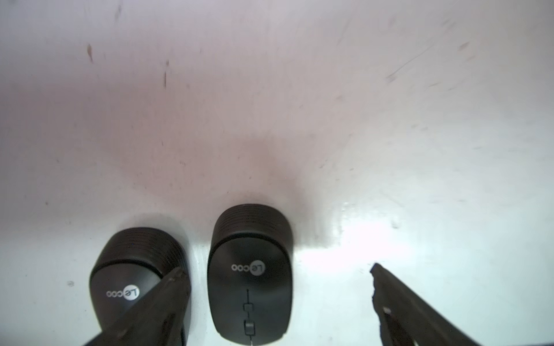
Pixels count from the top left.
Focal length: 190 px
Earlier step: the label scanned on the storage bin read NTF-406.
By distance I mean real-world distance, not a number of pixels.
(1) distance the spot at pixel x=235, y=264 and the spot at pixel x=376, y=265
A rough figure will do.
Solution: Roughly 0.08 meters.
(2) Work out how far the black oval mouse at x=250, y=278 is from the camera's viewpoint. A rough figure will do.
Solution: Roughly 0.12 meters.
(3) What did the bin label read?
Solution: NTF-406
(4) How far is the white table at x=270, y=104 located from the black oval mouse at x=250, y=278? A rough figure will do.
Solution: Roughly 0.11 meters.
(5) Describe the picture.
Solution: Two black computer mice sit on a scuffed white surface, with dark gripper fingers at the bottom edge.
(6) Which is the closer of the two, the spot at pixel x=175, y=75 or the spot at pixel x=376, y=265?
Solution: The spot at pixel x=376, y=265.
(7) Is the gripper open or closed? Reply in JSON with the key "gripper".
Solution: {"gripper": "open"}
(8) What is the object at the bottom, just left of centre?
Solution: a black computer mouse
